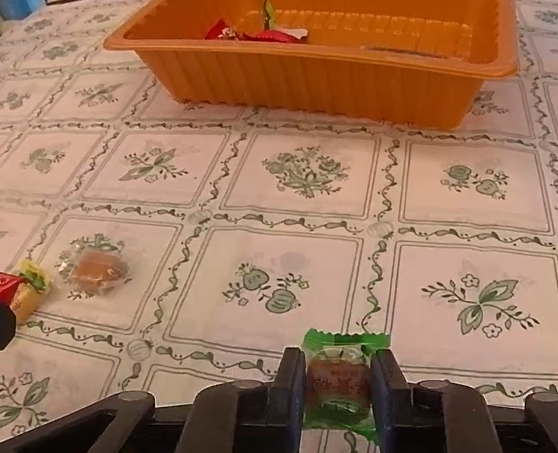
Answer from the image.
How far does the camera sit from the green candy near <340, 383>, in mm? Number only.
127

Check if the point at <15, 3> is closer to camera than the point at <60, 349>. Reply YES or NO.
NO

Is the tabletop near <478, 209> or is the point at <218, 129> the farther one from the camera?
point at <218, 129>

